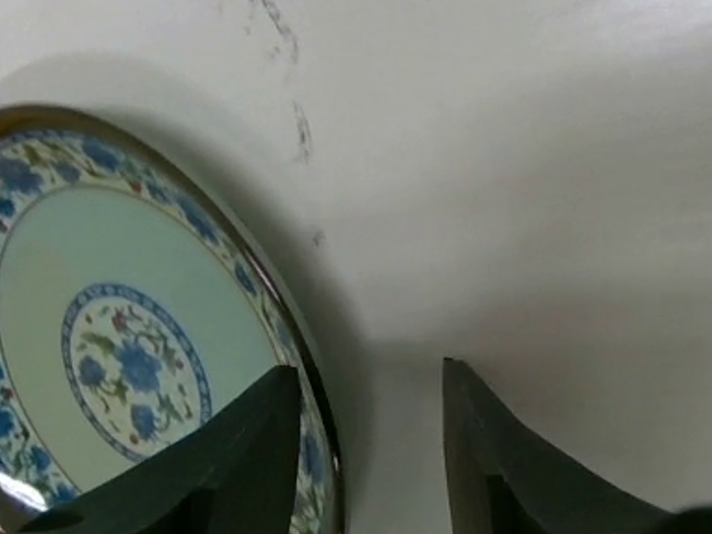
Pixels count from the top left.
| distance camera to the point at (625, 19) (centimetres) | 11.4 |
| closer to viewer the point at (560, 162) vs the point at (351, 501) | point at (560, 162) |
| the point at (381, 279) or the point at (588, 210) farther away | point at (381, 279) |
